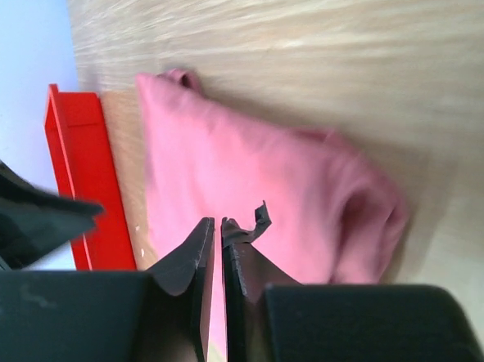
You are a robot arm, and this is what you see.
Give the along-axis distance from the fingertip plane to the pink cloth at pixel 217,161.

about 0.065 m

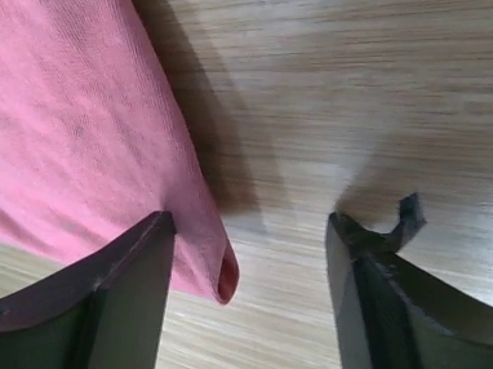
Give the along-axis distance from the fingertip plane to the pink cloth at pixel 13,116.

about 0.034 m

